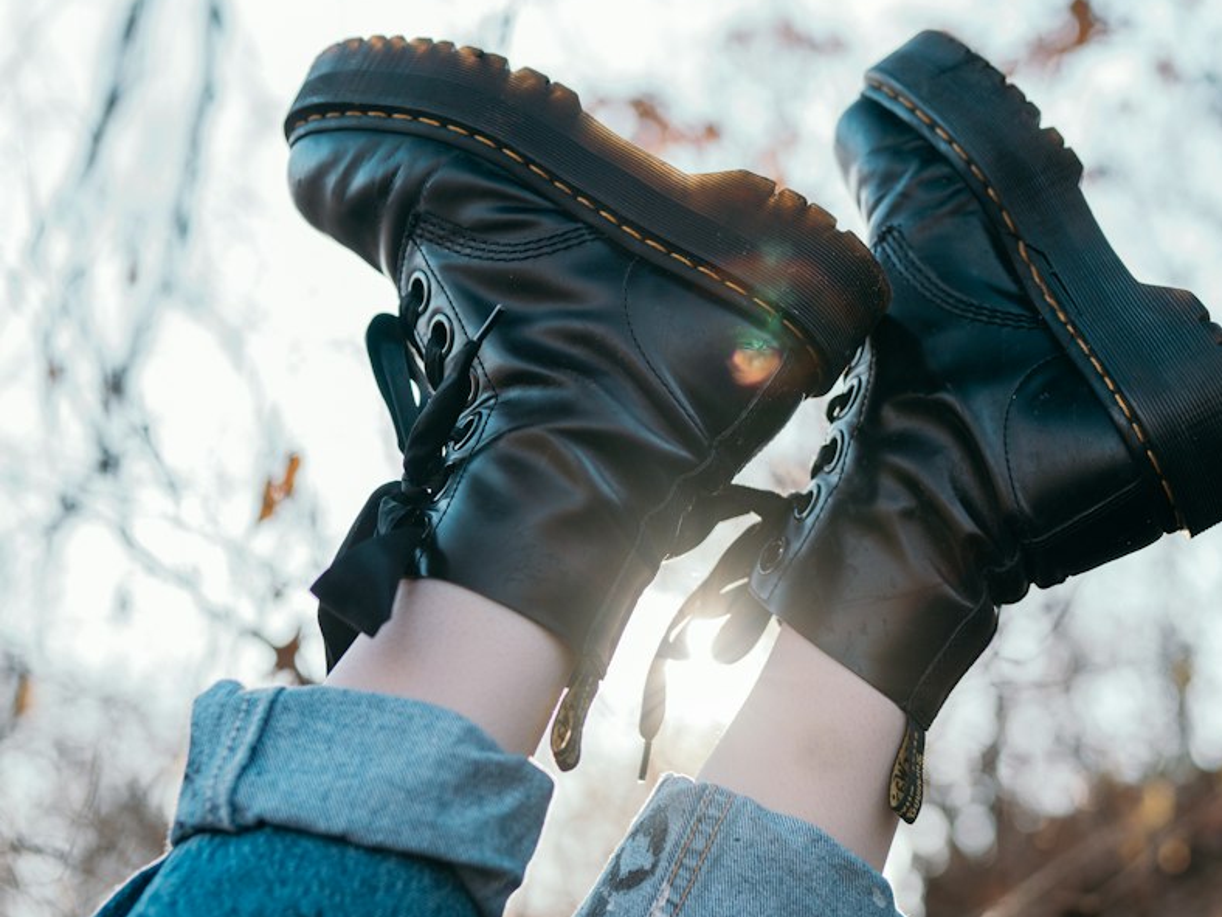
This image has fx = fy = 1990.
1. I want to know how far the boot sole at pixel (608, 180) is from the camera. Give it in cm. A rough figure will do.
Somewhere near 78 cm.
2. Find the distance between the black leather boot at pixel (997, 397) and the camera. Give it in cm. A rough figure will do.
I'd say 82 cm.
